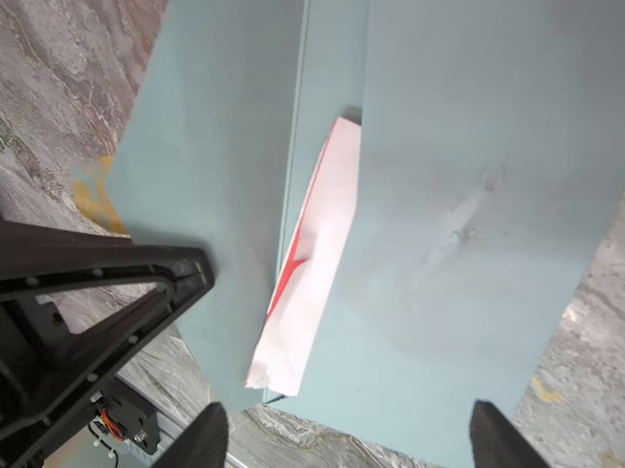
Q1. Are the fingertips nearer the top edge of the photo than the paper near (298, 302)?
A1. No.

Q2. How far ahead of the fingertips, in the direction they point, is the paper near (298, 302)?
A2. Something like 6.8 cm.

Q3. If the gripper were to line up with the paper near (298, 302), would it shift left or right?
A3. Left, that's it.

